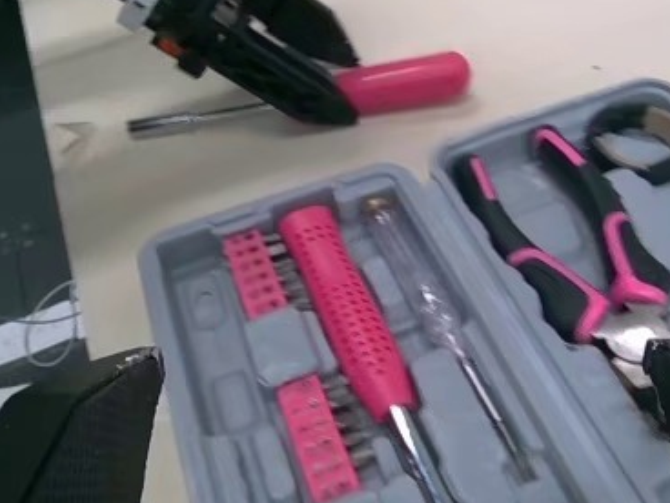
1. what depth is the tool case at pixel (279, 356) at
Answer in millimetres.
258 millimetres
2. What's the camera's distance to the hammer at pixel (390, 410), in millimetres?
242 millimetres
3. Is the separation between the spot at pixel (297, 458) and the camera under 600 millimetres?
Yes
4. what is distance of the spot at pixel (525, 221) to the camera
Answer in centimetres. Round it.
30 centimetres
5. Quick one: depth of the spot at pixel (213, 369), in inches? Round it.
11 inches
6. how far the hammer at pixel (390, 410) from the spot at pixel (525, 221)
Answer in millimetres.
106 millimetres
